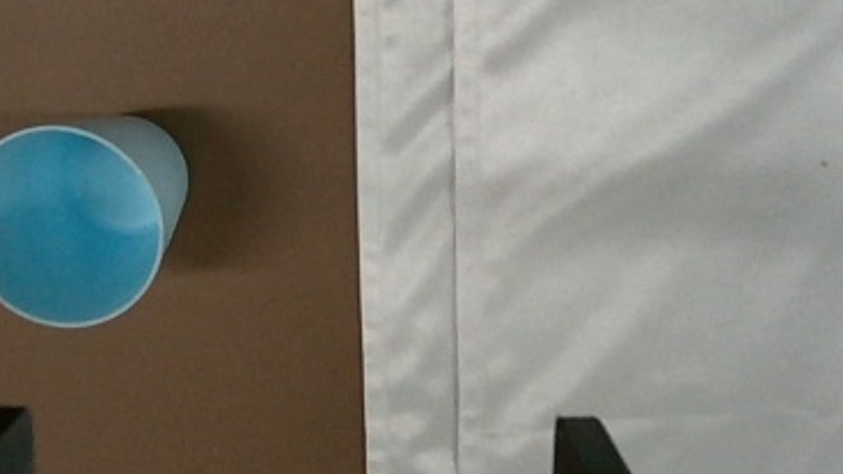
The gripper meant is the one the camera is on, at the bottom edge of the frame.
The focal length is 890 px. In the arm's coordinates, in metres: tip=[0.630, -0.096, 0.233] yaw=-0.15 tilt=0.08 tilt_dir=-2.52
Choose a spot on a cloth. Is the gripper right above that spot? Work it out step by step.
Cloth: at (711, 111)
Where the gripper would land: (358, 183)
Error right in the image ≈ 0.153 m
Error up in the image ≈ 0.031 m
Image right, in the arm's axes = (cos(yaw), sin(yaw)) = (cos(-0.15), sin(-0.15)) = (0.989, -0.149)
Image up, in the arm's axes = (-sin(yaw), cos(yaw)) = (0.149, 0.989)
Move = error right × image right + error up × image up = 0.153 × (0.989, -0.149) + 0.031 × (0.149, 0.989) = (0.156, 0.008) m
Target = tip + move = (0.630, -0.096) + (0.156, 0.008) = (0.786, -0.088) m
Distance to move = √(0.156² + 0.008²) = 0.156 m
Lined up (within 0.02 m)? 0.156 ≥ 0.02, so no
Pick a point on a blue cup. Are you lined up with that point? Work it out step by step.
Blue cup: at (69, 223)
Where the gripper would land: (358, 183)
Error right in the image ≈ -0.127 m
Error up in the image ≈ -0.014 m
Image right, in the arm's axes = (cos(yaw), sin(yaw)) = (cos(-0.15), sin(-0.15)) = (0.989, -0.149)
Image up, in the arm's axes = (-sin(yaw), cos(yaw)) = (0.149, 0.989)
Move = error right × image right + error up × image up = -0.127 × (0.989, -0.149) + (-0.014) × (0.149, 0.989) = (-0.128, 0.005) m
Target = tip + move = (0.630, -0.096) + (-0.128, 0.005) = (0.502, -0.091) m
Distance to move = √((-0.128)² + 0.005²) = 0.128 m
Lined up (within 0.02 m)? 0.128 ≥ 0.02, so no
